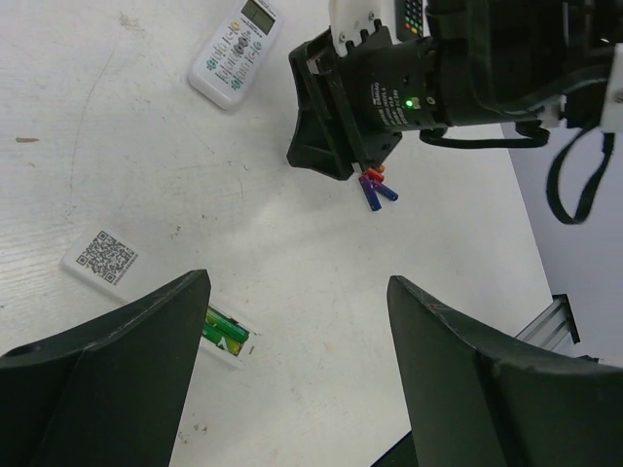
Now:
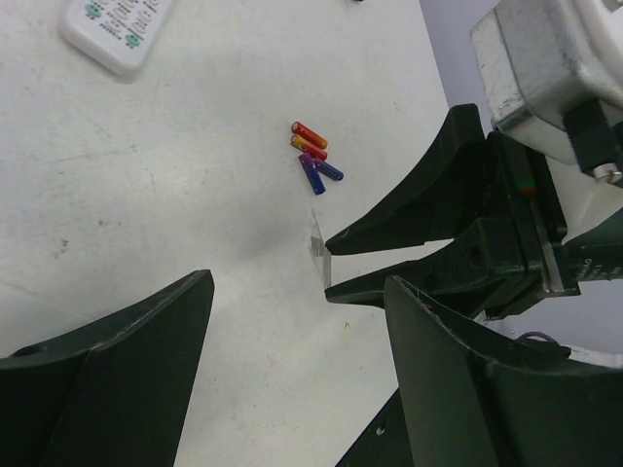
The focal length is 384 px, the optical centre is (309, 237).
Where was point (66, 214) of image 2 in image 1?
[181, 208]
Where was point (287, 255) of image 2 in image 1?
[345, 259]
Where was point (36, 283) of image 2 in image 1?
[157, 255]
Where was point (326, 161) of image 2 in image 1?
[383, 183]
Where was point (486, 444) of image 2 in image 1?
on the gripper
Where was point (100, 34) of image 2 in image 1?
[214, 80]
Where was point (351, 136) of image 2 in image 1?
[408, 163]
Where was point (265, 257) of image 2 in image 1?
[326, 259]
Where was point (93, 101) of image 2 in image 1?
[205, 128]
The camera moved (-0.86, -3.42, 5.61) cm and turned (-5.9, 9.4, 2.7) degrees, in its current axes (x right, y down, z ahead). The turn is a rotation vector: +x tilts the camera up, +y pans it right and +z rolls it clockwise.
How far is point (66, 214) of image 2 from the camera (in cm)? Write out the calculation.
In image 1: (181, 208)
Lens distortion: small
Corrected for the turn = (181, 208) rotated by (5.9, -9.4, -2.7) degrees = (102, 172)
Disparity in y = 172 - 214 = -42 px
Pixels from centre = 172 - 237 = -65 px
Depth = (focal length * move down - pixels from centre * move ahead) / disparity = (384 * (-3.42) - (-65) * 5.61) / (-42) = (-1313.28 - (-364.65)) / (-42) = -948.63 / (-42) = 22.6 cm
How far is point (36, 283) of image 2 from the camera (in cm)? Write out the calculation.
In image 1: (157, 255)
Lens distortion: small
Corrected for the turn = (157, 255) rotated by (5.9, -9.4, -2.7) degrees = (79, 225)
Disparity in y = 225 - 283 = -58 px
Pixels from centre = 225 - 237 = -12 px
Depth = (focal length * move down - pixels from centre * move ahead) / disparity = (384 * (-3.42) - (-12) * 5.61) / (-58) = (-1313.28 - (-67.32)) / (-58) = -1245.96 / (-58) = 21.5 cm
